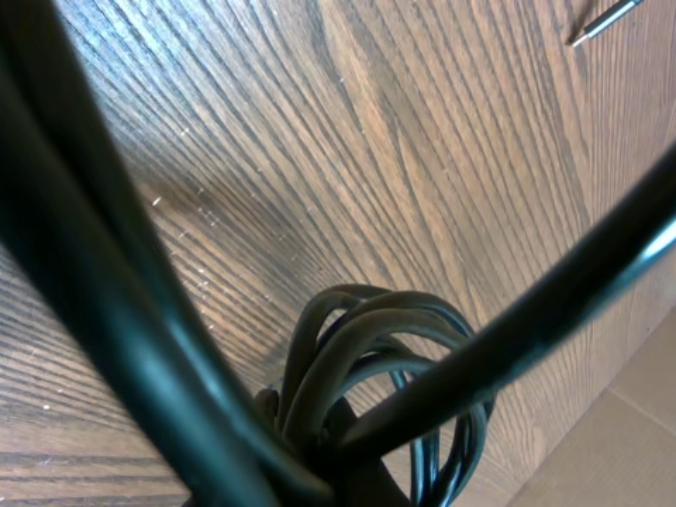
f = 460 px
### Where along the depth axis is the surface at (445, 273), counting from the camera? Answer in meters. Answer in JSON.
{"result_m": 0.273}

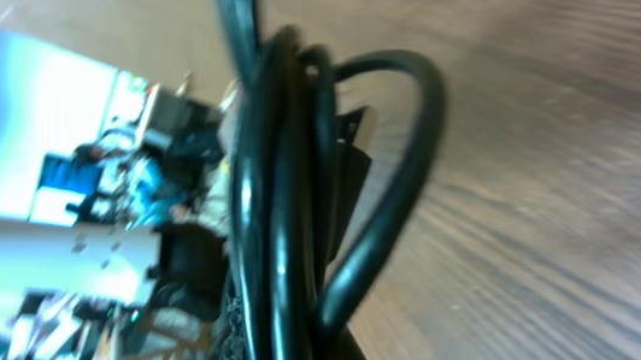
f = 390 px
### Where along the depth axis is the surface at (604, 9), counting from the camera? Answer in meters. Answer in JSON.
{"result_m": 0.244}

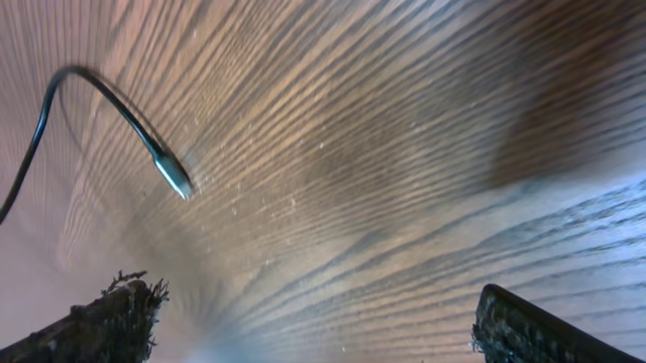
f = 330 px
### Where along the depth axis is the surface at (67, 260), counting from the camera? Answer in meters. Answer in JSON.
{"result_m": 0.614}

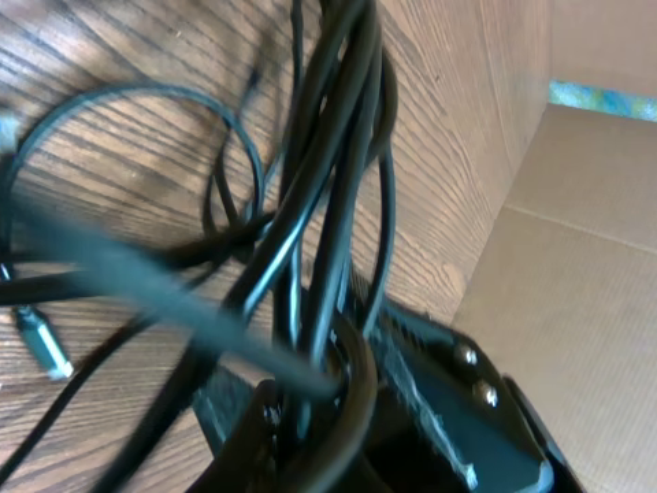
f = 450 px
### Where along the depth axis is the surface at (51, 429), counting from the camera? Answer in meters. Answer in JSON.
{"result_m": 0.180}

